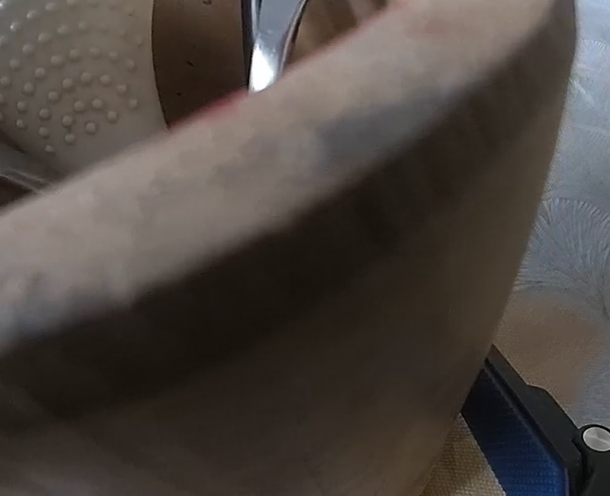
Query: In terms of distance to the camera, which is greater: the surface at x=606, y=387 or the surface at x=587, y=269?
Options: the surface at x=606, y=387 | the surface at x=587, y=269
Result: the surface at x=587, y=269
Query: Tell me the distance between the camera and the surface at x=450, y=461.
Options: 27 cm | 12 cm
Result: 12 cm
Query: How far away does the surface at x=563, y=190 sit from the point where this was shot?
Options: 17 cm | 9 cm
Result: 17 cm
Query: When you look at this picture and think about how far things are from the camera, which would you say is nearer, the surface at x=490, y=456 or the surface at x=596, y=371?
Options: the surface at x=596, y=371 | the surface at x=490, y=456
Result: the surface at x=490, y=456
